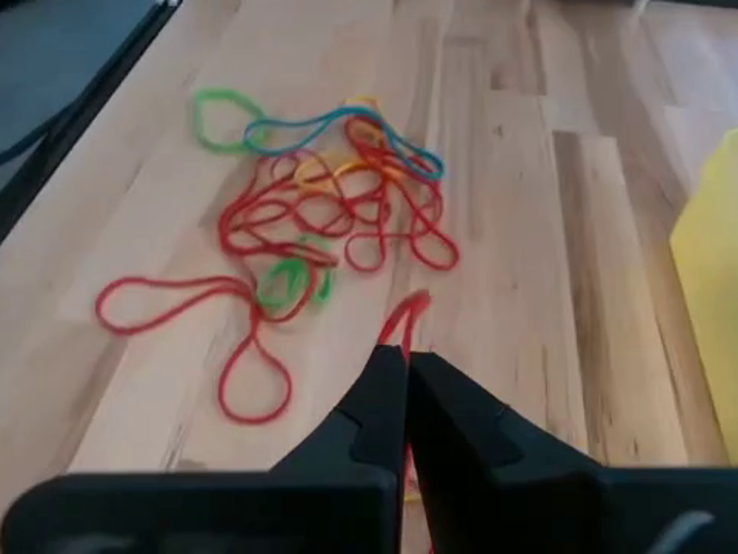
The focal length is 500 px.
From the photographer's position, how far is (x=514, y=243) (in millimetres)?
287

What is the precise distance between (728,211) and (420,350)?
0.16 meters

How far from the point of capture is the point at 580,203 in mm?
309

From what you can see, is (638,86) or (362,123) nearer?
(362,123)

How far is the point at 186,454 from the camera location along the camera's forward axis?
8.24 inches

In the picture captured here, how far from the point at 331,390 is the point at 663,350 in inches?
6.58

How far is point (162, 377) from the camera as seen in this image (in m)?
0.23

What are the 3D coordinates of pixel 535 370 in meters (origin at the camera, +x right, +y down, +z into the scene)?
(0.080, 0.045, 0.240)

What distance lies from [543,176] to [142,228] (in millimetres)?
248

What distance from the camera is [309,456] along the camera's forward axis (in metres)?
0.06

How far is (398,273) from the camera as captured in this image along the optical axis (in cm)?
27.1

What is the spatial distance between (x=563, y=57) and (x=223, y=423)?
38.1 cm

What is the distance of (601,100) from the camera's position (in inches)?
14.75

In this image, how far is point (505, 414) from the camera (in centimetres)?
7.2

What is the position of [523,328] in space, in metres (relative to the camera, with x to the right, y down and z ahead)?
(0.078, 0.026, 0.254)

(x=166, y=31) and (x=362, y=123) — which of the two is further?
(x=166, y=31)

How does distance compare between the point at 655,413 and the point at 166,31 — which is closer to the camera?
the point at 655,413

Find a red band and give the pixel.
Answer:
[400,327]
